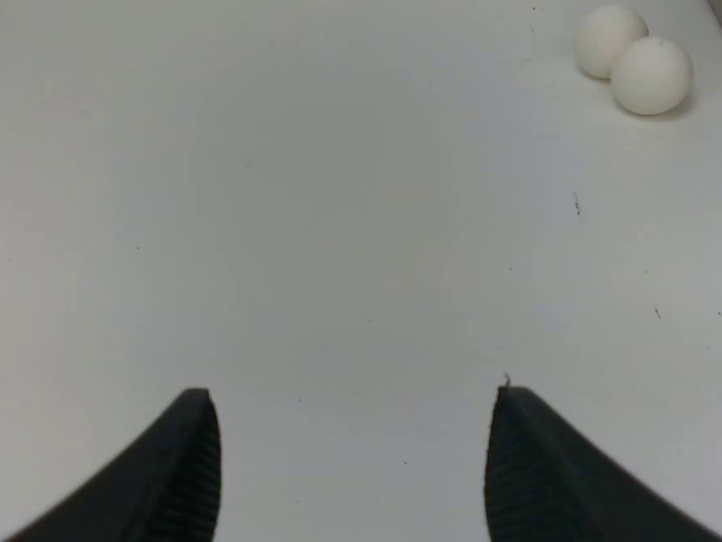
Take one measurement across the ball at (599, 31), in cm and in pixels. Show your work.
Real size ≈ 3.0 cm
Edge pixels: (584, 18), (622, 52)
Size in pixels = √((622 - 584)² + (52 - 18)²) = 51 px
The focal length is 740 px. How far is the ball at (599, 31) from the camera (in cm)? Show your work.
Depth = focal length × real size / size in pixels = 740 × 3.0 / 51 = 43.5 cm
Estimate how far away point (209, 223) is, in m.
0.361
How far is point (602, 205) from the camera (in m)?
0.353
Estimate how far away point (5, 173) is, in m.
0.401
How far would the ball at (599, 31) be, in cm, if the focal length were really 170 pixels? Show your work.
Depth = focal length × real size / size in pixels = 170 × 3.0 / 51 = 10.0 cm
